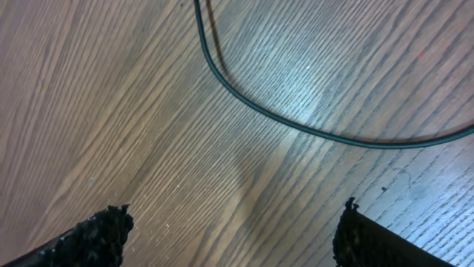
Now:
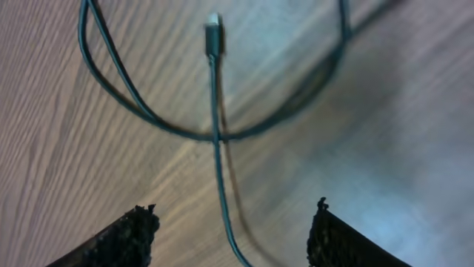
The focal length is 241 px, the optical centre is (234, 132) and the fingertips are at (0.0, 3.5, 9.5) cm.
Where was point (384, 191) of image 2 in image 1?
out of view
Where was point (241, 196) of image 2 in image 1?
[218, 32]
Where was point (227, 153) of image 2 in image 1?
out of view
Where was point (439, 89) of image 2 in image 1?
out of view
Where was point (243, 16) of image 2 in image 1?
out of view
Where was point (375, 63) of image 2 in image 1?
out of view
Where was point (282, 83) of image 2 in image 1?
out of view
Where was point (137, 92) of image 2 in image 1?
out of view
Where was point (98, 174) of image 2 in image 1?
[99, 53]
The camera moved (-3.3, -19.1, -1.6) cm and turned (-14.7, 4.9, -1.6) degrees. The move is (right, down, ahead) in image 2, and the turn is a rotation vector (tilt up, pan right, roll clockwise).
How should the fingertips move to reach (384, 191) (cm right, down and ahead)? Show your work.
Same point in image 1: out of view, so can't triangulate
Depth ≈ 16.7 cm
Right of the camera = (x - centre x) · depth / focal length = (384 - 234) · 16.7 / 241 = 10.4 cm
Down from the camera = (y - centre y) · depth / focal length = (191 - 132) · 16.7 / 241 = 4.1 cm
Offset = (right, down, depth) - fingertips = (10.4, 4.1, 16.7) - (0.0, 3.5, 9.5) = (10.4, 0.6, 7.2) cm
Would the fingertips close on that exact spot? no
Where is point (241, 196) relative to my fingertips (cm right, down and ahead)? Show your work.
Same point in image 1: (218, 32)
Lens distortion: small
With the camera's turn undone = (218, 32) rotated by (14.7, -4.9, 1.6) degrees = (197, -54)
Parallax in y = -54 - 196 = -250 px
Pixels from centre = -54 - 132 = -186 px
Depth = (focal length · move down - pixels from centre · move ahead) / parallax = (241 · (-19.1) - (-186) · (-1.6)) / (-250) = (-4603.1 - 297.6) / (-250) = -4900.7 / (-250) = 19.6 cm
Right of the camera = (x - centre x) · depth / focal length = (241 - 234) · 19.6 / 241 = 0.6 cm
Down from the camera = (y - centre y) · depth / focal length = (196 - 132) · 19.6 / 241 = 5.2 cm
Offset = (right, down, depth) - fingertips = (0.6, 5.2, 19.6) - (0.0, 3.5, 9.5) = (0.6, 1.7, 10.1) cm
Would the fingertips close on that exact spot? no
